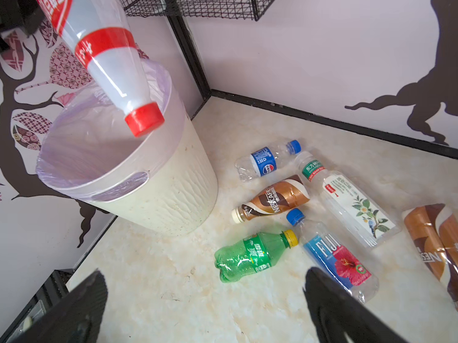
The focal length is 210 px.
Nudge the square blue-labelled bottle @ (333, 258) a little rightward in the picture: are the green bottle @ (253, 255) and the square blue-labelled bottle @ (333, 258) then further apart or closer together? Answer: Further apart.
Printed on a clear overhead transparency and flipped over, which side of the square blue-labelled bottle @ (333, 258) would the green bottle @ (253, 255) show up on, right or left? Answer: Right.
